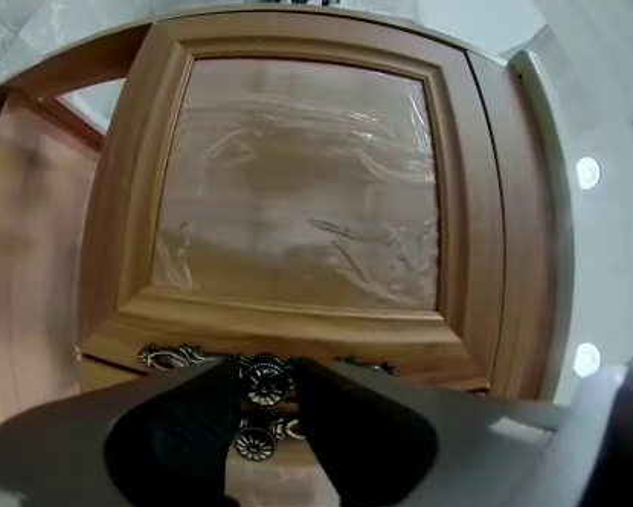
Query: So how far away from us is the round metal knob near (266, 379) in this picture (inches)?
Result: The round metal knob near (266, 379) sits about 3.8 inches away.
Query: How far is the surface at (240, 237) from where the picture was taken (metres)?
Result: Estimated at 0.114 metres.
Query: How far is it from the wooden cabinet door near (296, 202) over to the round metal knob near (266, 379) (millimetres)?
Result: It's about 89 millimetres.
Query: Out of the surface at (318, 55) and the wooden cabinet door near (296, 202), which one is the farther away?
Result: My answer is the surface at (318, 55).
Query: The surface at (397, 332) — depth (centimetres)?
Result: Roughly 12.4 centimetres from the viewpoint.
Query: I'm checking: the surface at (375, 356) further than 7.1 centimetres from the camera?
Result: yes
